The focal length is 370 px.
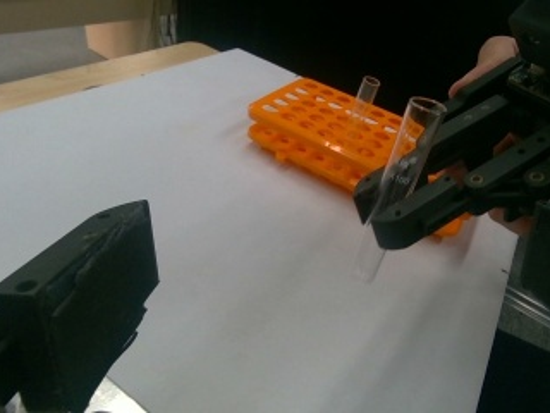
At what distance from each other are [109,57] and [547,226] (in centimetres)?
229.3

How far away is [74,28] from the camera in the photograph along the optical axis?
2249mm

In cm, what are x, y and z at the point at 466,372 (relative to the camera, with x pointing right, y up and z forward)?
(13.2, -11.4, 24.7)

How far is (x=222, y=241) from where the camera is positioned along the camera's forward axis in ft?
1.006

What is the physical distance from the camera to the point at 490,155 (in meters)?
0.190

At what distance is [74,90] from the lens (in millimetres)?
488

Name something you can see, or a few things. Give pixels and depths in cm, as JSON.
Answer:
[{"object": "orange rack", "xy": [313, 121], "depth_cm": 38.3}, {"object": "tube", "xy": [406, 164], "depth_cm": 15.5}]

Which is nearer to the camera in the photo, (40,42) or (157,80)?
(157,80)

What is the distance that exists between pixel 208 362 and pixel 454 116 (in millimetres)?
200

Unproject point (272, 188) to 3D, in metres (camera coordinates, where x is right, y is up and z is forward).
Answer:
(-0.002, 0.018, 0.367)

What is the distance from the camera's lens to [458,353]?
0.843 feet

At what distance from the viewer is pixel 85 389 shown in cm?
6.7

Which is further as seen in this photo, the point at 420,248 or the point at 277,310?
the point at 420,248

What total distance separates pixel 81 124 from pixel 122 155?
2.82 inches

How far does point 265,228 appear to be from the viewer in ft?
1.065

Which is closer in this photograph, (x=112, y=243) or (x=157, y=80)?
(x=112, y=243)

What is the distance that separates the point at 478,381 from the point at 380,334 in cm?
7.1

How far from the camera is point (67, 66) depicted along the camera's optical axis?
74.31 inches
